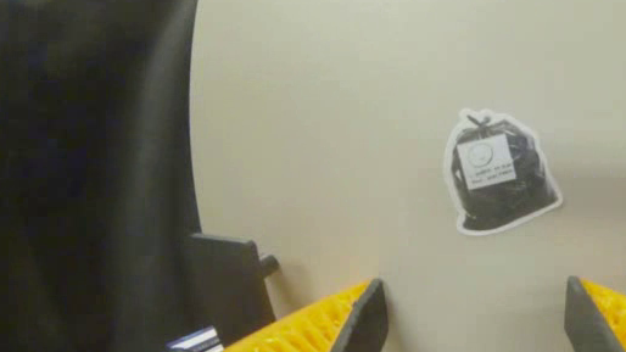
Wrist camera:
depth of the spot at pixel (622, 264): 126mm.
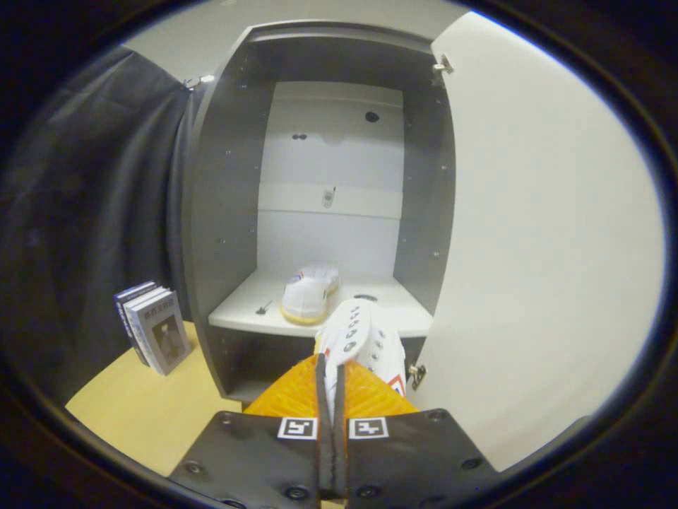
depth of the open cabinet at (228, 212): 349mm.
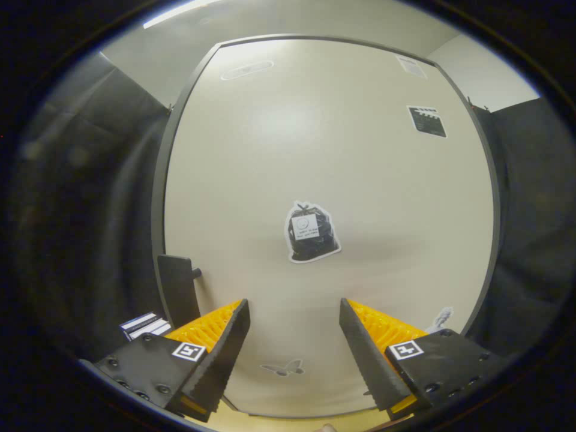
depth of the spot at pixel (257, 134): 199mm.
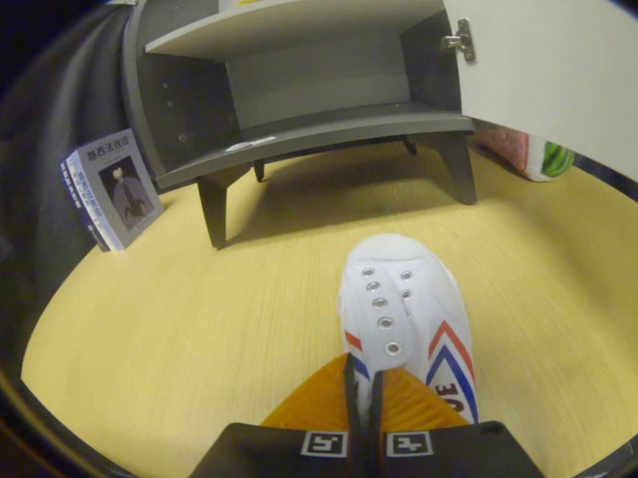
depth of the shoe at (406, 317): 146mm.
